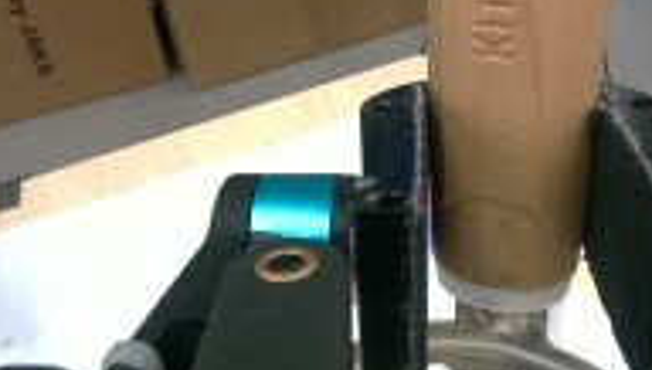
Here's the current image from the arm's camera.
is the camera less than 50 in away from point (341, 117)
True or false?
True.

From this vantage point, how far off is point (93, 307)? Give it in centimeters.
56.9 cm.

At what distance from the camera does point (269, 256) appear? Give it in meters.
0.070 m.

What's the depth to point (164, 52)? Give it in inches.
84.1 in.

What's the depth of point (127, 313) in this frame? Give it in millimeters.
557 mm.

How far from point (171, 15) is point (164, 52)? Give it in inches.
7.2 in.

